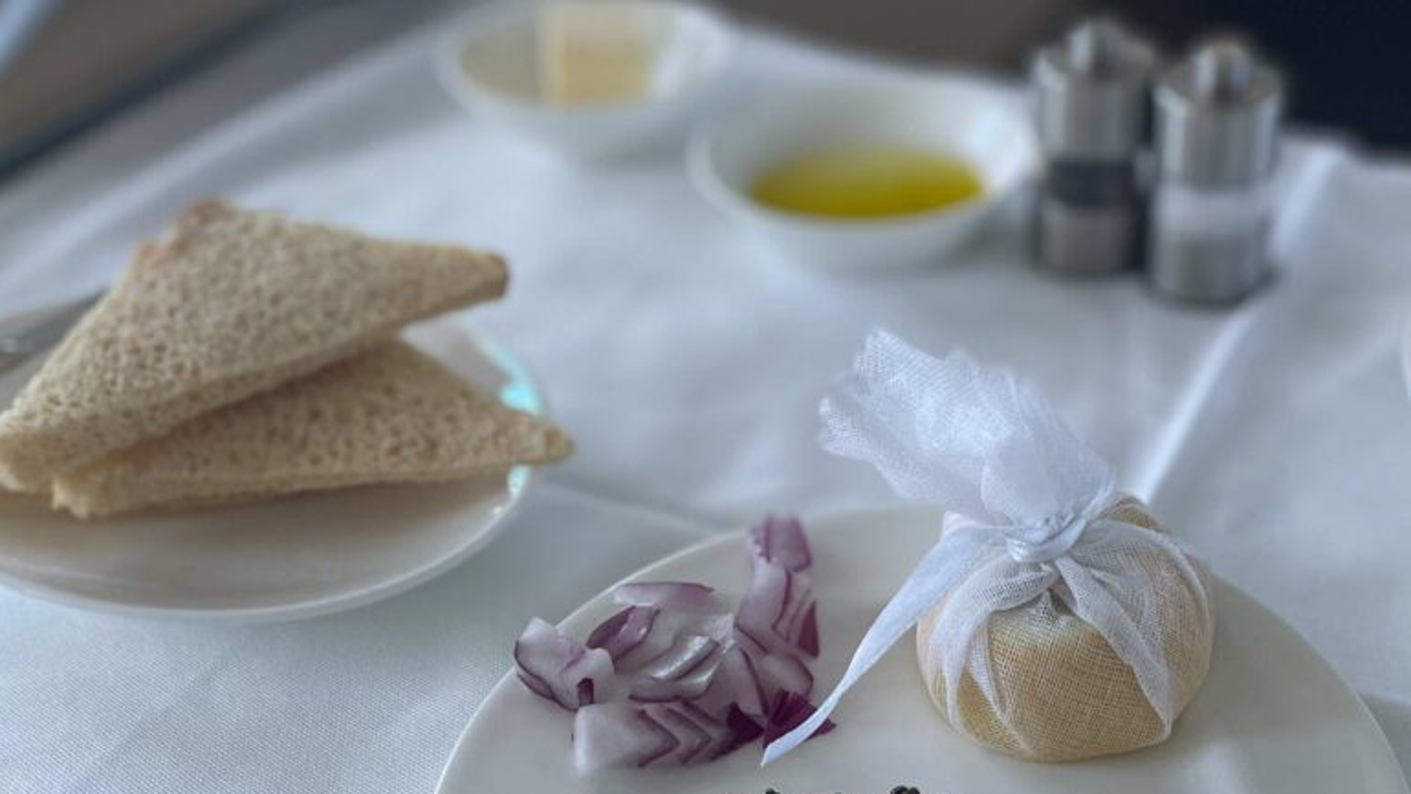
the salt shaker at (x=1215, y=173) long side	0.068 meters.
the toasted bread slice at (x=321, y=439) depth from viewpoint	0.521 meters.
the toasted bread slice at (x=321, y=439) tip-to-tip length	0.111 meters.
the small white bowl at (x=865, y=125)/the white gauze bundle farther from lens	The small white bowl.
